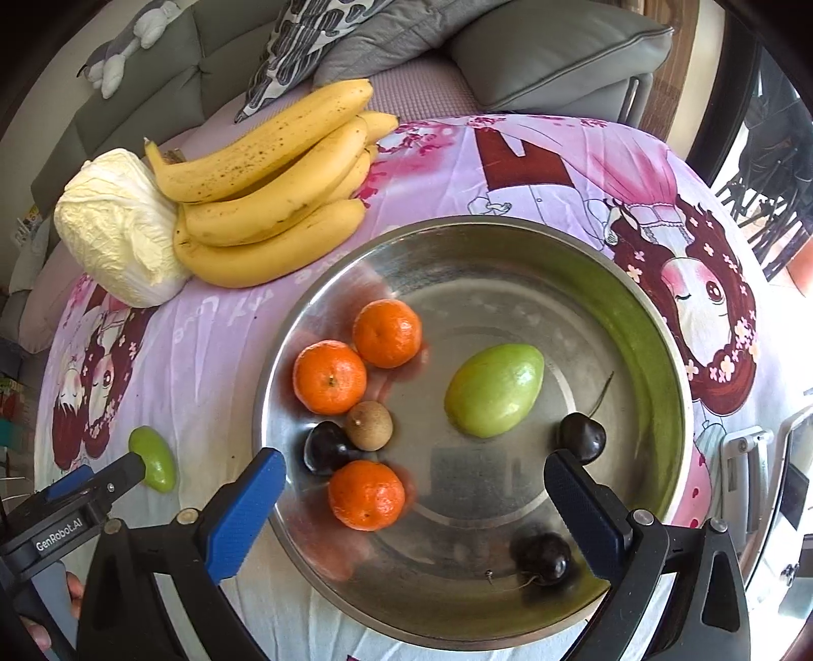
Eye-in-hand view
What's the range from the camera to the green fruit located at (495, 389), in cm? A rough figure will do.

13 cm

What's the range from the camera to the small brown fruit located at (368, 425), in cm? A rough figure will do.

15 cm

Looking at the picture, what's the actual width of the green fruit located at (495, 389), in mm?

38 mm

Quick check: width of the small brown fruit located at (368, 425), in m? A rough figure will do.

0.02 m

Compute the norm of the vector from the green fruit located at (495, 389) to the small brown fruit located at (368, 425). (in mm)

62 mm

